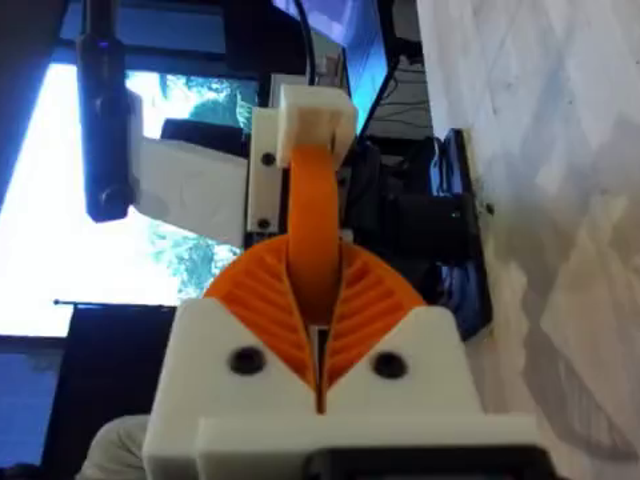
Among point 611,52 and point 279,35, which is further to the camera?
point 279,35

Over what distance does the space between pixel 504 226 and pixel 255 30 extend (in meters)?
1.777

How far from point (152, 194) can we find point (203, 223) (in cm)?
4.3

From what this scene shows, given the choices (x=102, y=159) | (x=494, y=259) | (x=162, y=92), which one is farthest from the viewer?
(x=162, y=92)

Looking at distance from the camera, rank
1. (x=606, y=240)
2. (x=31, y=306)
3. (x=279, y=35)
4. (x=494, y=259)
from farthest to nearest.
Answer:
(x=31, y=306), (x=279, y=35), (x=494, y=259), (x=606, y=240)

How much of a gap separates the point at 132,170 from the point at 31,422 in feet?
7.110

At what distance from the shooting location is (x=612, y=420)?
25.5cm

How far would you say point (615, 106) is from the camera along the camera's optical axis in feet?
0.874

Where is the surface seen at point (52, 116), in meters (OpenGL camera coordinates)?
(-1.487, 0.687, -2.673)

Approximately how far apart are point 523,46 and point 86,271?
2420mm

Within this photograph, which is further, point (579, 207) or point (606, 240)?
point (579, 207)

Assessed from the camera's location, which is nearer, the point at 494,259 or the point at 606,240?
the point at 606,240

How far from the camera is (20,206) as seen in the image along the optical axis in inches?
96.60

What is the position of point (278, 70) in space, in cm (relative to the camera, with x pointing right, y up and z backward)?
(-18.3, 74.0, -210.3)

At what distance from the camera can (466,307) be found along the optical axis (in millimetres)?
427

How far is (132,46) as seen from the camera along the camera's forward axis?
2.908 m

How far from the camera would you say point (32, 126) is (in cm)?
263.1

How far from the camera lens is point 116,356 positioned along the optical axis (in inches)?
71.17

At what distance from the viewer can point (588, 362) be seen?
27.6 cm

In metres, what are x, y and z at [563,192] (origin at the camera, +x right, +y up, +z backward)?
(0.153, 0.030, -0.308)

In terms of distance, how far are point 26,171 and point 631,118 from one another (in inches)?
112.43

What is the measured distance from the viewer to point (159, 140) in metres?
0.324

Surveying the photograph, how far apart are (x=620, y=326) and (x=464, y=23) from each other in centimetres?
35.5
